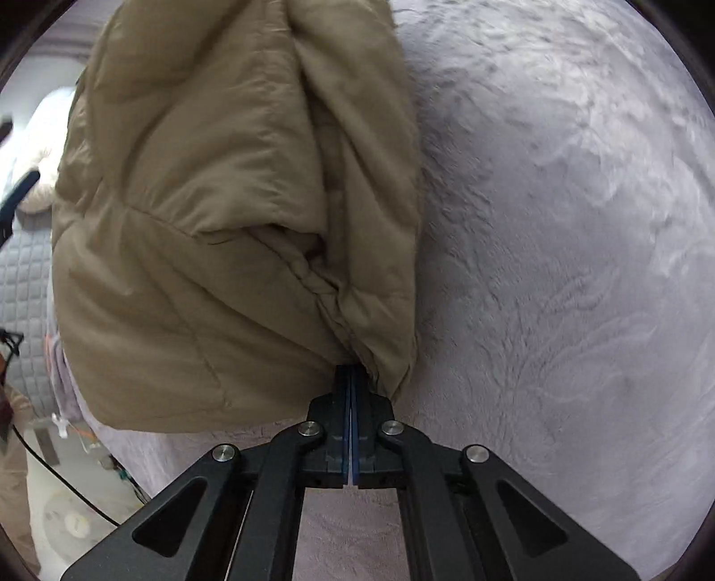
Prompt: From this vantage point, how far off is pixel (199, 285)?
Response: 8.7 centimetres.

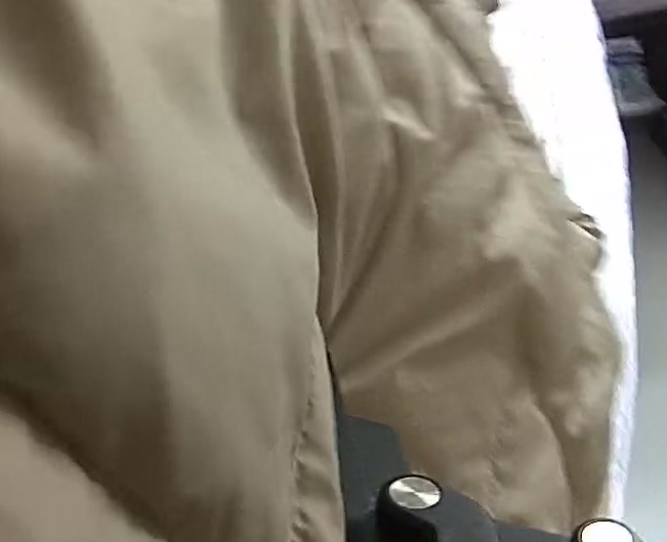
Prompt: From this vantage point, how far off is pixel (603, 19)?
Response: 172.1 centimetres.

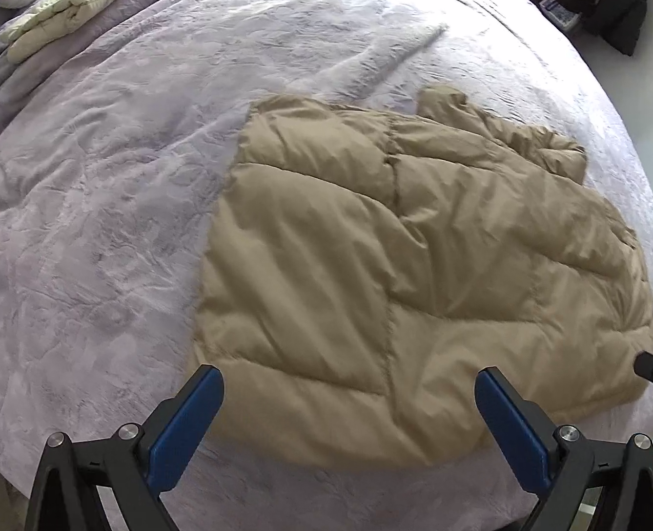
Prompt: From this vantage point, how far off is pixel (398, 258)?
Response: 17.4 centimetres.

